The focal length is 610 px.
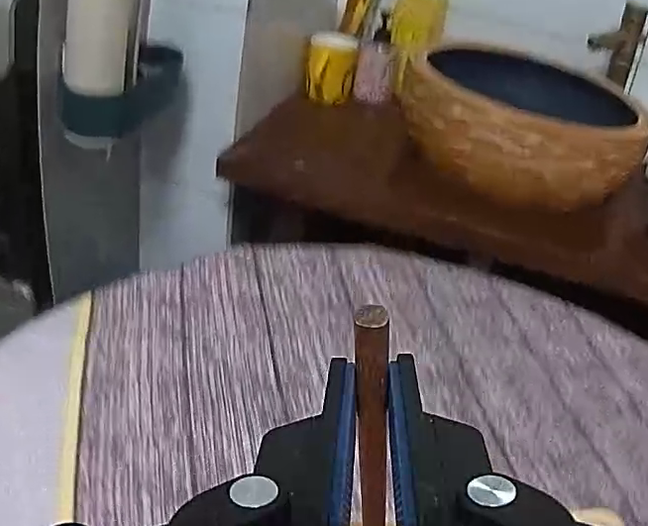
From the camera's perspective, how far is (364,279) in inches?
24.50

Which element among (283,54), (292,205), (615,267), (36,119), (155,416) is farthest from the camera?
(283,54)

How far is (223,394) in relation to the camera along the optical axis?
0.473 meters

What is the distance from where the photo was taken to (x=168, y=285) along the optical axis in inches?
22.42

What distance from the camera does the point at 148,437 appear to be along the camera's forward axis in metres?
0.427

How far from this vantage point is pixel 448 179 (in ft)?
2.750

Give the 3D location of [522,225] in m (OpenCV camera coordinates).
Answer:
(0.262, -0.048, 0.773)

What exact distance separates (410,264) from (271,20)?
1.465 ft

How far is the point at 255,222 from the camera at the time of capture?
0.947 metres

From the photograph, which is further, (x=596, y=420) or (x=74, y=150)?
(x=74, y=150)

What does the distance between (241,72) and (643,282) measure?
0.617 m

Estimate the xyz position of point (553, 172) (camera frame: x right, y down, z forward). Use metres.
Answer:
(0.289, -0.112, 0.722)

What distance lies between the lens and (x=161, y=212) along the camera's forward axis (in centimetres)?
99.3

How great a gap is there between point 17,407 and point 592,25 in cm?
106.2

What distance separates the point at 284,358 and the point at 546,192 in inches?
17.04

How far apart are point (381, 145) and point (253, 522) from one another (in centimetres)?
87.4

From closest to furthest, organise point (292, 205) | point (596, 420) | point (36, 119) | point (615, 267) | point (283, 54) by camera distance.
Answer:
point (596, 420) < point (36, 119) < point (615, 267) < point (292, 205) < point (283, 54)

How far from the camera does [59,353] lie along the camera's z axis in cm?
47.4

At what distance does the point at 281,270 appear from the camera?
617 millimetres

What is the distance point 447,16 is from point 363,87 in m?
0.222

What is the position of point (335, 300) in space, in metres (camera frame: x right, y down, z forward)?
(0.011, 0.037, 0.590)

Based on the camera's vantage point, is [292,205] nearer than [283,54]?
Yes

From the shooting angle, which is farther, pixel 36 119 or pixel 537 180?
pixel 537 180
